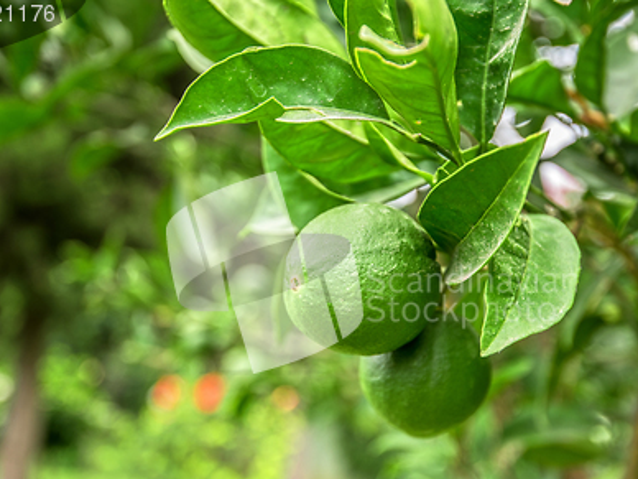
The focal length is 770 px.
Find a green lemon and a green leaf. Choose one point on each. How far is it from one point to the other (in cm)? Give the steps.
Green lemon: at (362, 279), depth ≈ 28.7 cm
Green leaf: at (277, 91), depth ≈ 27.6 cm
Offset across the image ≈ 7.4 cm
Depth offset = 28.7 − 27.6 = 1.1 cm
Distance = √(offset across the image² + depth offset²) = √(7.4² + 1.1²) = 7.5 cm
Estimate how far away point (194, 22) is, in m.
0.303
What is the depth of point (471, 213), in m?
0.271
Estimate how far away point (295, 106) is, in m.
0.273
